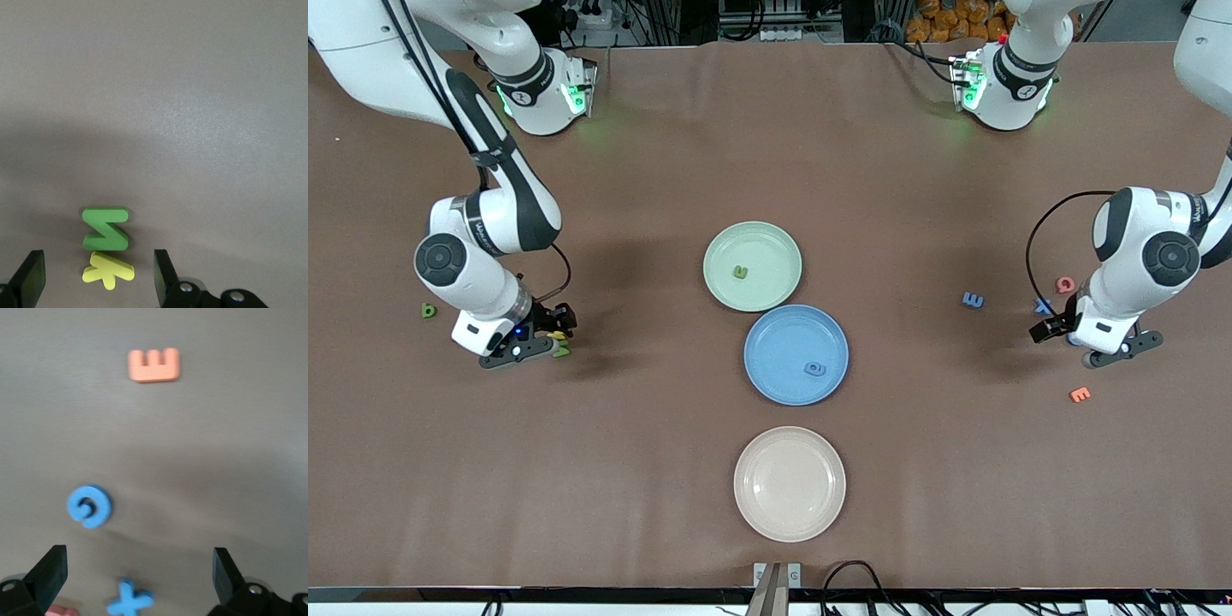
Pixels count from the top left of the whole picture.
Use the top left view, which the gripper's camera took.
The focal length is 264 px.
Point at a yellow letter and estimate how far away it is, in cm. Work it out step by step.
Position in the image: (108, 269)
Opposite edges: (88, 266), (130, 280)
Size in pixels = √((130 - 88)² + (280 - 266)²) = 44 px
Real size ≈ 3.2 cm
Distance = focal length × real size / size in pixels = 264 × 3.2 / 44 = 19.2 cm
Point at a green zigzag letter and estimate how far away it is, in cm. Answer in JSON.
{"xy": [106, 228], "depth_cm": 18.3}
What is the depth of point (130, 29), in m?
0.175
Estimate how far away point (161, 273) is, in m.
0.126
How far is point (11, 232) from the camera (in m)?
0.191
